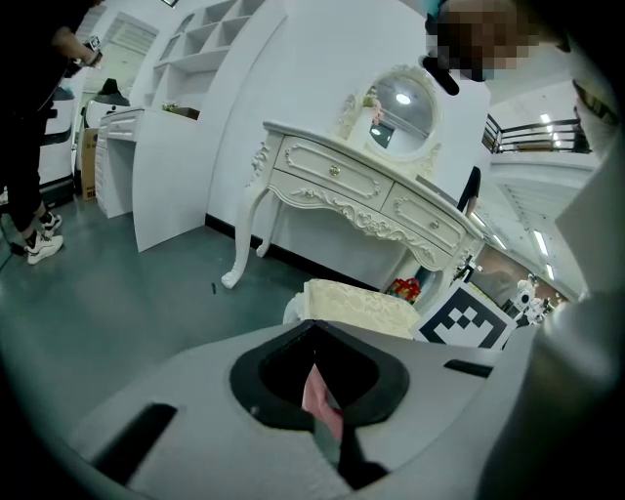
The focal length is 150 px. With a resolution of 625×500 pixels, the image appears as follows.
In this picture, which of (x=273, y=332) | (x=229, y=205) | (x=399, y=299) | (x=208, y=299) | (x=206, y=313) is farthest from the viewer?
(x=229, y=205)

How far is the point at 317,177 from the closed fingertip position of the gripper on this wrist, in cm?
42.8

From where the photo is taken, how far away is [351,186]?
0.449 meters

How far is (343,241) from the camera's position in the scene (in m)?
0.965

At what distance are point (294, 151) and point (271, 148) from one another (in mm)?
89

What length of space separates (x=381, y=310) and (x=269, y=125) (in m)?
0.628

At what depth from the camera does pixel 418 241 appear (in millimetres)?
473

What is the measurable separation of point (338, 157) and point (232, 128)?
891mm

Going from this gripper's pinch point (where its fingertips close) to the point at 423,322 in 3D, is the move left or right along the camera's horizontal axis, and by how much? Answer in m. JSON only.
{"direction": "right", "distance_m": 0.080}

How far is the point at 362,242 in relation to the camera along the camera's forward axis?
0.950 m

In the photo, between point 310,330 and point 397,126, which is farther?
point 397,126

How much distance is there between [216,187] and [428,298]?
148.4 cm

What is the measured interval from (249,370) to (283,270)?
3.186 ft

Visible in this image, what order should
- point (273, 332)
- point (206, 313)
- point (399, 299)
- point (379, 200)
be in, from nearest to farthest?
point (273, 332)
point (399, 299)
point (379, 200)
point (206, 313)

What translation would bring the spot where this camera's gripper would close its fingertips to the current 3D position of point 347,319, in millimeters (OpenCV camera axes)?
(56, 79, 136)

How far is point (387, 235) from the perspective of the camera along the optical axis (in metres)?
0.493

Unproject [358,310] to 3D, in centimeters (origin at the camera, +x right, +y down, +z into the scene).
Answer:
(9.6, 13.1, 28.0)

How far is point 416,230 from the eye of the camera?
466mm

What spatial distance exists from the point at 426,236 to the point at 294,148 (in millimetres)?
549

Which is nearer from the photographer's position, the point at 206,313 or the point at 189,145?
the point at 206,313

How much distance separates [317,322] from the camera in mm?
101

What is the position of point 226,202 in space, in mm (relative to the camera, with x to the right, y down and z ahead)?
(-639, -329, 978)

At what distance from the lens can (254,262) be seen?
3.089 feet

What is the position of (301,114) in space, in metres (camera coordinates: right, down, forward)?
(-0.063, -0.774, 0.687)

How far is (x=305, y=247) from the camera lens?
1.019 metres

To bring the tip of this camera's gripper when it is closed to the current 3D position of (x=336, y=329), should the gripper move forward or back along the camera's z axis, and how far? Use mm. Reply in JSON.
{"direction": "back", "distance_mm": 18}

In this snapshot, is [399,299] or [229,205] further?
[229,205]
